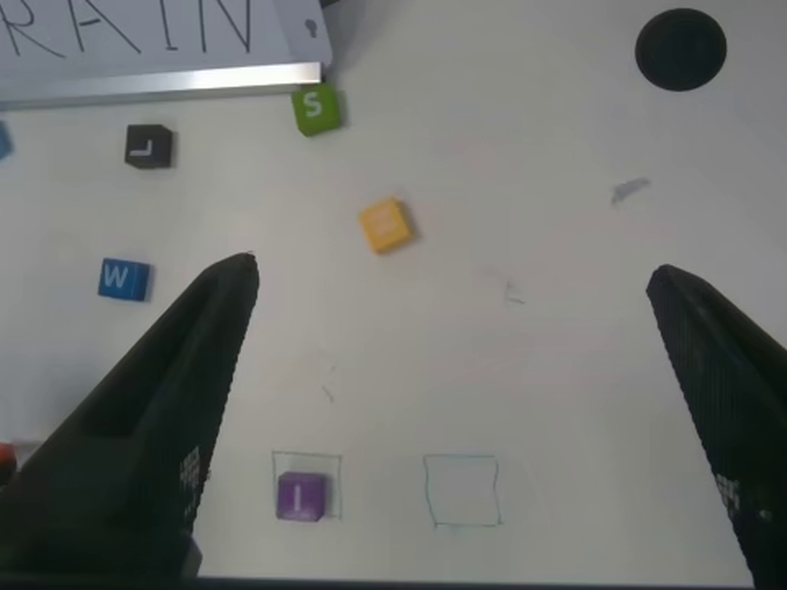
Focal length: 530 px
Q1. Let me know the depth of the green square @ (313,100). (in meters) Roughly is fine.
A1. Looks like 0.38 meters.

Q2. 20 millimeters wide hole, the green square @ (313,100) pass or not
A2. No.

